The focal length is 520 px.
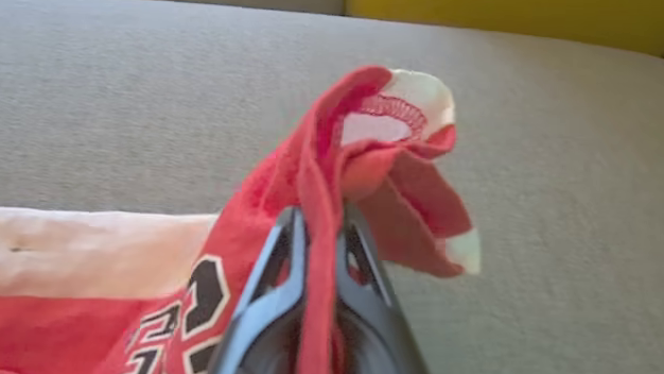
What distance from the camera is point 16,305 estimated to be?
18.3 cm

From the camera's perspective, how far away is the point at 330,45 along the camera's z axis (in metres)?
0.33

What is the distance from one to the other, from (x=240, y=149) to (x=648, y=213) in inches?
8.75

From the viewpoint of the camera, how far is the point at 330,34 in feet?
1.12

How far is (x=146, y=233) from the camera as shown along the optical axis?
0.676ft

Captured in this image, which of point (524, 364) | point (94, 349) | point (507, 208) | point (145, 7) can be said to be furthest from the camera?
point (145, 7)

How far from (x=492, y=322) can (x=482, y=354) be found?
0.052ft

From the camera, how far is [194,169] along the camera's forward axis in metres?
0.26

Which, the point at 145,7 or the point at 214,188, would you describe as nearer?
the point at 214,188

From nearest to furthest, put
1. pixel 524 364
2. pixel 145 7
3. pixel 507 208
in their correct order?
pixel 524 364
pixel 507 208
pixel 145 7

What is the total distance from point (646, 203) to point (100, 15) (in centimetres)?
34.1

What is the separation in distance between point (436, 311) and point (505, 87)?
0.17 meters

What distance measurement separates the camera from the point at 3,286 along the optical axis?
0.605 ft

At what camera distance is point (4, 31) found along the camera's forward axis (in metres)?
0.30

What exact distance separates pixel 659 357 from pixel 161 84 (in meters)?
0.28

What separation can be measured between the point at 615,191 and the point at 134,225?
0.25m

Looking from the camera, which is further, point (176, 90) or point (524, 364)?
point (176, 90)

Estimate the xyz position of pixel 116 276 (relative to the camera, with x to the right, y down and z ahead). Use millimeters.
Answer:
(-78, 33, 193)

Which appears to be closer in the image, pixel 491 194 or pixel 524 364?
pixel 524 364

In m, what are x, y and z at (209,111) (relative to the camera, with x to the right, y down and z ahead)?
(-0.066, -0.041, 0.282)

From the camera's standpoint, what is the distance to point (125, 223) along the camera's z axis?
211 millimetres

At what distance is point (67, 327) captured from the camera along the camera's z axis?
0.600 feet

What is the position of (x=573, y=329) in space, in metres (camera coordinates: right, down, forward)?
(0.106, 0.062, 0.244)
